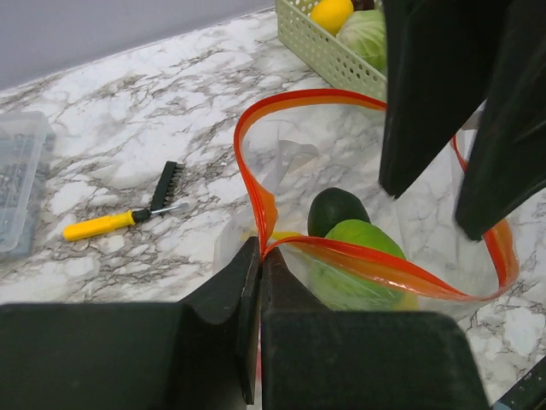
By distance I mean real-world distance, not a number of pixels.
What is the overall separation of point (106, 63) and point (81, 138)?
0.171 m

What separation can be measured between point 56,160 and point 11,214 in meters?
0.112

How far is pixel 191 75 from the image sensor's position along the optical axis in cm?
55.7

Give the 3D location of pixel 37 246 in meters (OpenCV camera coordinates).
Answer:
(-0.284, 0.045, 0.394)

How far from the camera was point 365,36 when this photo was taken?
503 mm

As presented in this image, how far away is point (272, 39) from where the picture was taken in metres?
0.615

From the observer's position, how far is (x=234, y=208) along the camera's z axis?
42.9cm

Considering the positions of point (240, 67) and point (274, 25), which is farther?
point (274, 25)

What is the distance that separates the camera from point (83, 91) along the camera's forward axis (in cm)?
53.1

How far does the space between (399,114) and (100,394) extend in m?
0.154

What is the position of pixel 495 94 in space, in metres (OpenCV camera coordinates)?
(0.069, -0.036, 0.103)

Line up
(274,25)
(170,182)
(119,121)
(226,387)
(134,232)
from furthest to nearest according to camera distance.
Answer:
(274,25) → (119,121) → (170,182) → (134,232) → (226,387)

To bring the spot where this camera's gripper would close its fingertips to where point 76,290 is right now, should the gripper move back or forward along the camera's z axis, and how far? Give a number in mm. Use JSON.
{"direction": "forward", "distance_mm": 220}

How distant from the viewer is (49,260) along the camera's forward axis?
38.5cm

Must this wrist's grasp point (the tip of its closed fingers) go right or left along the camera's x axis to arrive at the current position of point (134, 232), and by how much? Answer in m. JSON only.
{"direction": "left", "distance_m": 0.166}

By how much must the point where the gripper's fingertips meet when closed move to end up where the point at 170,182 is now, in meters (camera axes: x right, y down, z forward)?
(-0.132, -0.054, 0.291)

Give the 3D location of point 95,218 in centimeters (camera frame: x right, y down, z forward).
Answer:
(-22.4, 1.1, 41.5)

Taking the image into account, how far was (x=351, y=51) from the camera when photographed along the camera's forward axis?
0.466m

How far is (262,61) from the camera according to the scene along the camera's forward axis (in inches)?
22.91

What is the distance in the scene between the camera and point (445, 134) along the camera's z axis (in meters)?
0.163

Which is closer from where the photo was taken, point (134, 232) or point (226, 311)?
point (226, 311)

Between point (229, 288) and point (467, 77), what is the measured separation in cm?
15.0

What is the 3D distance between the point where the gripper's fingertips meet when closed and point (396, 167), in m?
0.076

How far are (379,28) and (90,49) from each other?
476 mm

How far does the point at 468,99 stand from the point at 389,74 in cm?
4.4

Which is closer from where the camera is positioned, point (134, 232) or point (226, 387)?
point (226, 387)

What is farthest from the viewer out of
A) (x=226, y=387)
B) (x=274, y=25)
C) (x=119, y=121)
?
(x=274, y=25)
